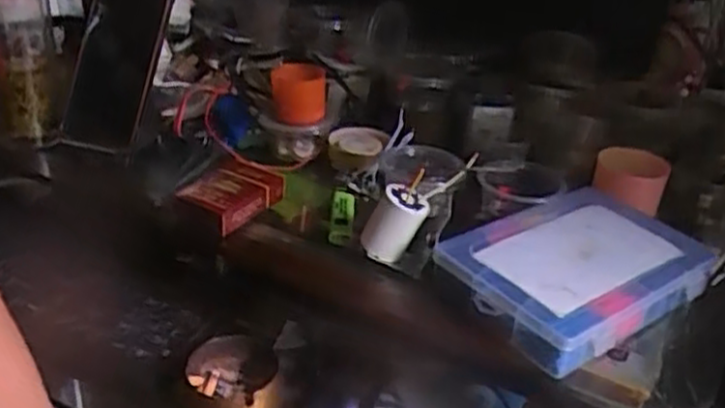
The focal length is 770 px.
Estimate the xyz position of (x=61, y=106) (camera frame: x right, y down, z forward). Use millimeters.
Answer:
(-317, -102, 805)

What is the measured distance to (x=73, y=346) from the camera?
0.685m

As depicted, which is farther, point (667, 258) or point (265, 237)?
point (265, 237)

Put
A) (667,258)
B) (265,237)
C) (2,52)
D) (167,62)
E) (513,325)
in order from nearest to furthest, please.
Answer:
(513,325)
(667,258)
(265,237)
(2,52)
(167,62)

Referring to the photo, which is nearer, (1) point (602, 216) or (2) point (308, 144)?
(1) point (602, 216)

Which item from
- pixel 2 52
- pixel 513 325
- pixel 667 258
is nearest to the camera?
pixel 513 325

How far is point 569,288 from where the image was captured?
0.556 metres

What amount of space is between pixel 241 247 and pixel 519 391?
279mm

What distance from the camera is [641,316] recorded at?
1.831 ft

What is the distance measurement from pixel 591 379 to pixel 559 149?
12.18 inches

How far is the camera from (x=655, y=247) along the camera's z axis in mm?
610

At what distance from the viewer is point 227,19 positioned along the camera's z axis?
3.089ft

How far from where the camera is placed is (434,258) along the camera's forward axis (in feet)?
1.905

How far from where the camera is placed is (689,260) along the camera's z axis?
593 millimetres

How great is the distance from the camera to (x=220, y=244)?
0.654 m

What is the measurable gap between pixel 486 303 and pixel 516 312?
2.6cm

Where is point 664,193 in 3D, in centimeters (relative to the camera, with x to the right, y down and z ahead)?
(28.1, -0.9, 71.2)

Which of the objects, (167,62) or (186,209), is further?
(167,62)

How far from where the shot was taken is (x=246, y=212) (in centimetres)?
67.9

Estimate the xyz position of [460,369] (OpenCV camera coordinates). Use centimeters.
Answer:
(9.0, 15.2, 70.0)

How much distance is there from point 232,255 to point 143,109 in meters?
0.215

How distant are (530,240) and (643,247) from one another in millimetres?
91

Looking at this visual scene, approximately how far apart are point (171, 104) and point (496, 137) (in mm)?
347
